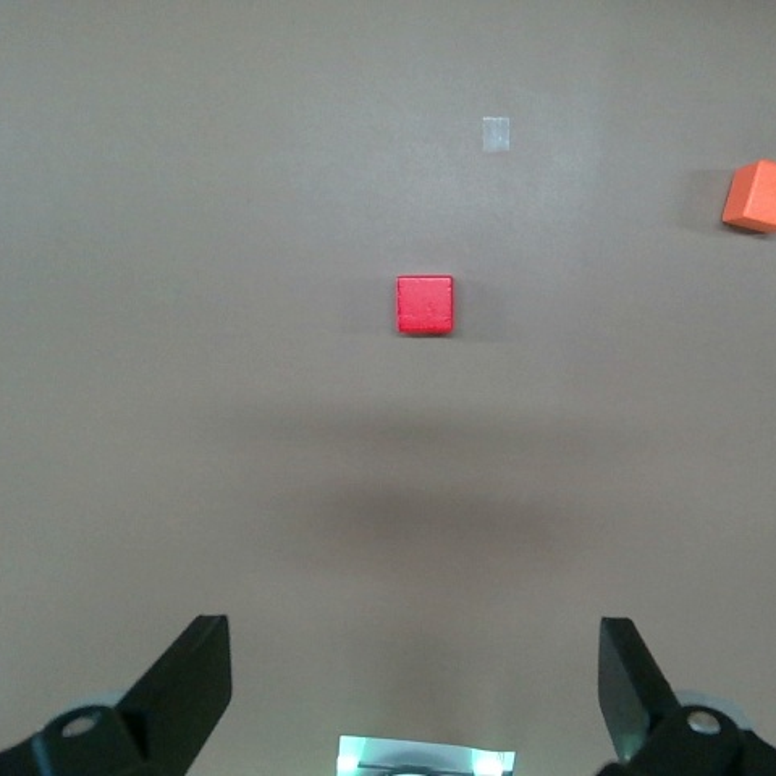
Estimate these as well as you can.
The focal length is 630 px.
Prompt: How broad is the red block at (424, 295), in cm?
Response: About 5.0 cm.

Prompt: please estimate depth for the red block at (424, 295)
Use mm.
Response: About 549 mm.

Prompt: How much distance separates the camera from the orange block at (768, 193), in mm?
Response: About 535 mm.

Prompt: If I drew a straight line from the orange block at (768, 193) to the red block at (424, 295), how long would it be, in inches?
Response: About 12.2 in.

